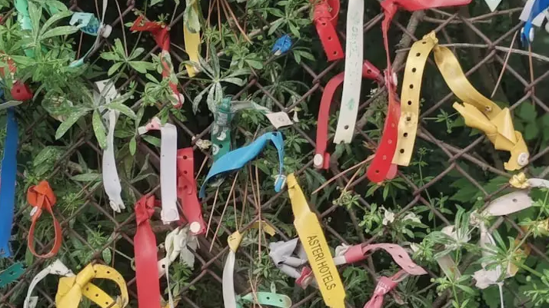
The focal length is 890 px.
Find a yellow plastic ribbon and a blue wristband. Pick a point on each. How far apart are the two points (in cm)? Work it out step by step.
Yellow plastic ribbon: at (317, 251), depth ~ 72.9 cm
Blue wristband: at (7, 187), depth ~ 77.1 cm
Gap across the image ~ 26.9 cm
Depth gap = 77.1 - 72.9 = 4.2 cm
Total distance = sqrt(gap across the image**2 + depth gap**2) = sqrt(26.9**2 + 4.2**2) = 27.2 cm
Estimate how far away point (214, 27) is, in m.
0.754
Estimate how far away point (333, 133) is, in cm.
74.9
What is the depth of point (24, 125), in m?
0.793
